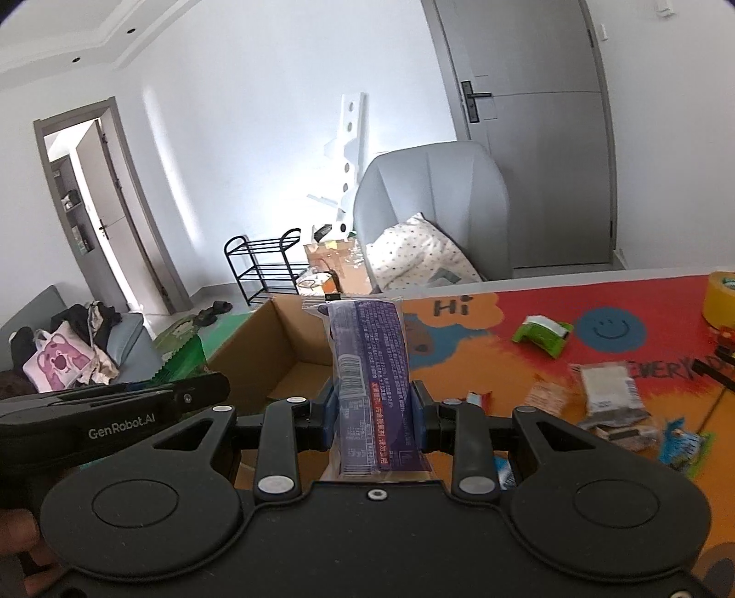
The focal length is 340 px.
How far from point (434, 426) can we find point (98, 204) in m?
3.77

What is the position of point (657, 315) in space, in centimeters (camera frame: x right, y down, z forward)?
(36.6, 1.6, 33.8)

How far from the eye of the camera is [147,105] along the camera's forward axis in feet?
6.57

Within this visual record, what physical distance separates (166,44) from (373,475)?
3046 millimetres

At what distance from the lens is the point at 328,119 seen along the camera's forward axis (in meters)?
1.81

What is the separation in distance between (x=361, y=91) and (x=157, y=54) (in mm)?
1813

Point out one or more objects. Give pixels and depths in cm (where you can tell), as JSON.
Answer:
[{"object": "long purple snack packet", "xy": [372, 368], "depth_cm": 13.4}, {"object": "blue pack", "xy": [681, 444]}, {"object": "green pack", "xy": [542, 329], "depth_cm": 35.5}]

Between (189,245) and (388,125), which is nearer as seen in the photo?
(388,125)

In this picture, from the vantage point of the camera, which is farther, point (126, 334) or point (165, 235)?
point (165, 235)

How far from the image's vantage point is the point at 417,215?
3.376ft

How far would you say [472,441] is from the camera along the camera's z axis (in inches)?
2.89

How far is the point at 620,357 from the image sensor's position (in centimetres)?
30.9

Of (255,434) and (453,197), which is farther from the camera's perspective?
(453,197)

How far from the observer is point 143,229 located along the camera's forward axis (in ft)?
7.99

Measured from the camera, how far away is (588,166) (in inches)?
60.70

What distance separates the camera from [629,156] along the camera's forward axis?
1247 millimetres

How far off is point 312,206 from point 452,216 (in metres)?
1.12

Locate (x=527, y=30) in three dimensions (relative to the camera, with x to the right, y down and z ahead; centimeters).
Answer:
(78.6, -142.9, 124.2)
